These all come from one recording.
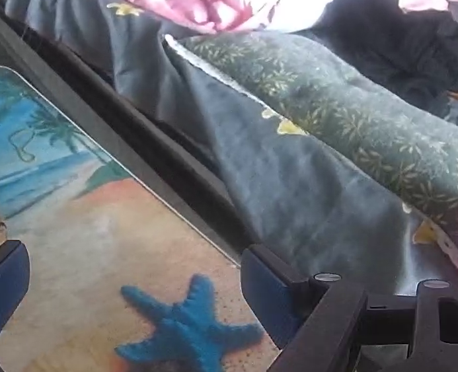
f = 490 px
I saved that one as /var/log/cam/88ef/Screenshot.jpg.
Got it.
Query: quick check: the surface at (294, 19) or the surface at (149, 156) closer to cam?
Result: The surface at (149, 156).
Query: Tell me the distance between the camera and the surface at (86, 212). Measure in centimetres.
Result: 46 cm.
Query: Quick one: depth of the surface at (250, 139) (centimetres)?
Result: 52 cm.
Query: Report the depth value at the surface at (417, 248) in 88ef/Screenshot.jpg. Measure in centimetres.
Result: 43 cm.
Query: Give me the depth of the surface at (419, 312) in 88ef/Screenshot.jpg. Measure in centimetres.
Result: 8 cm.
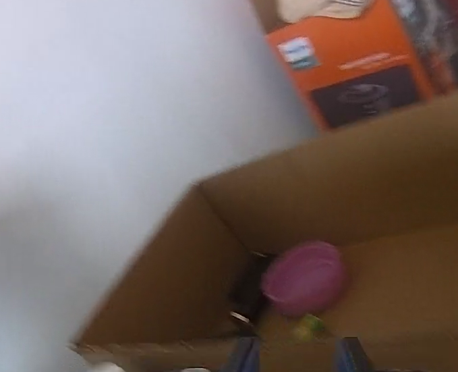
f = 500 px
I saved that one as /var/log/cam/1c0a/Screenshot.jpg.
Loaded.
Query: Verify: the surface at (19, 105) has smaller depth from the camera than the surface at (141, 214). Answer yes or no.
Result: Yes.
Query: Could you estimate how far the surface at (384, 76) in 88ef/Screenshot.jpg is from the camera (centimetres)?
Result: 79 cm.
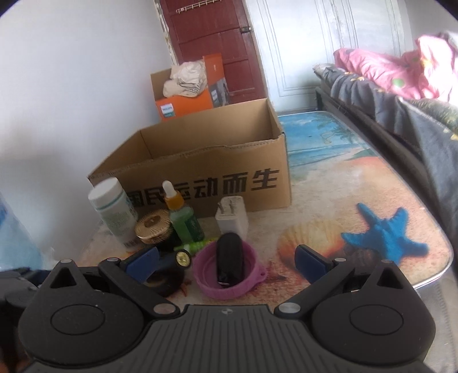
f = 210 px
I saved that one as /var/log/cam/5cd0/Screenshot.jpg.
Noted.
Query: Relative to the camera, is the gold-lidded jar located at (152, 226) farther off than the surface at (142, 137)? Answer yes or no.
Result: No.
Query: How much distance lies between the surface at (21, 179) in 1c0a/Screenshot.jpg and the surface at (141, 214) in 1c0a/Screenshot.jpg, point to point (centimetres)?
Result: 29 cm.
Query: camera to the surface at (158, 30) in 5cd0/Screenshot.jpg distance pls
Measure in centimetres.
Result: 146 cm.
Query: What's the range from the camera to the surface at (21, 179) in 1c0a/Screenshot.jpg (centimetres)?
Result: 92 cm.
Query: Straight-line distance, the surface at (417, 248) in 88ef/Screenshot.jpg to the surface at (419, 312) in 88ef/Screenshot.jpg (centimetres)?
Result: 38 cm.
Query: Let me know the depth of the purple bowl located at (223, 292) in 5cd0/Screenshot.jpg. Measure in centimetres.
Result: 19 cm.
